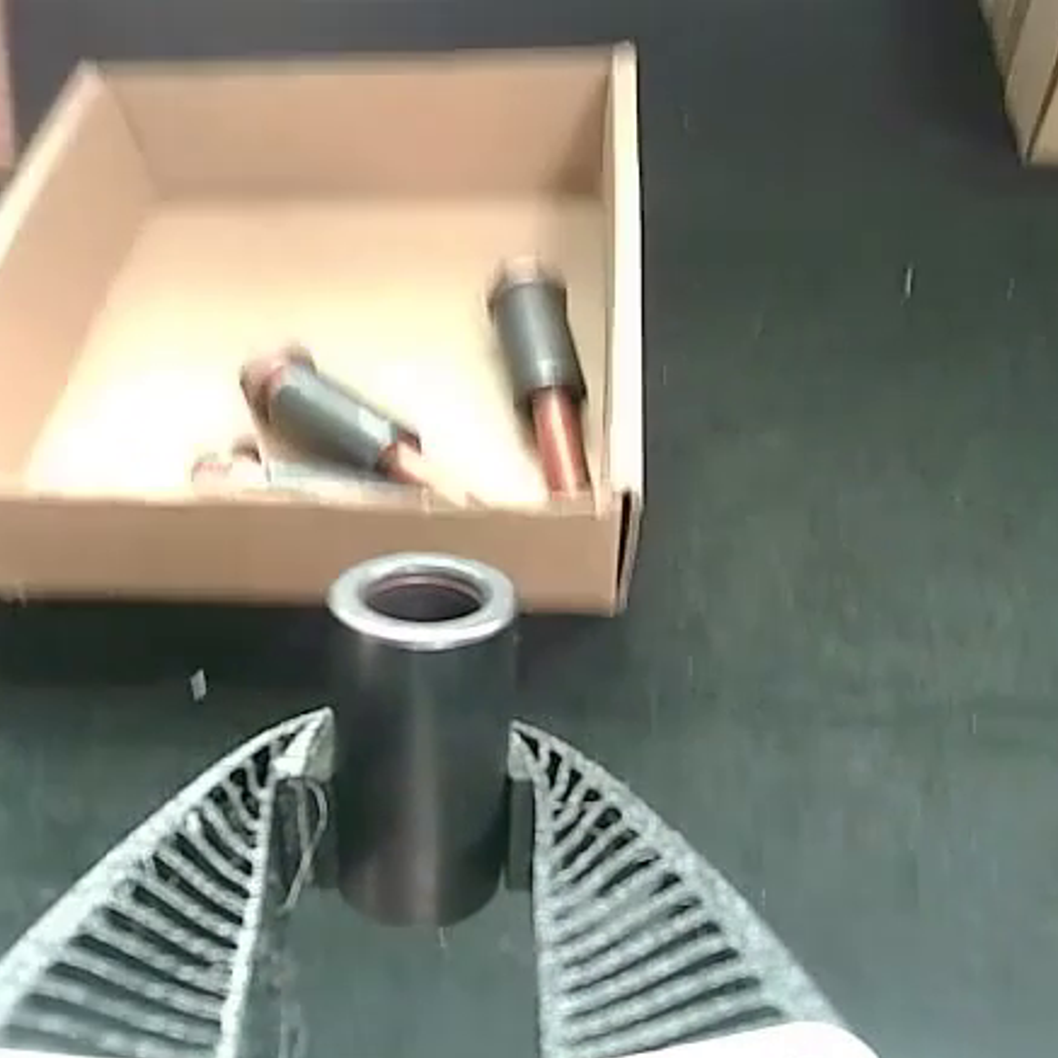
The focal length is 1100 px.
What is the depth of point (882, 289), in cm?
30.2
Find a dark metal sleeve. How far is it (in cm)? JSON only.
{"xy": [417, 722], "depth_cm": 11.0}
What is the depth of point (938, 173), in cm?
32.9
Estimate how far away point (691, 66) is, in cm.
38.0
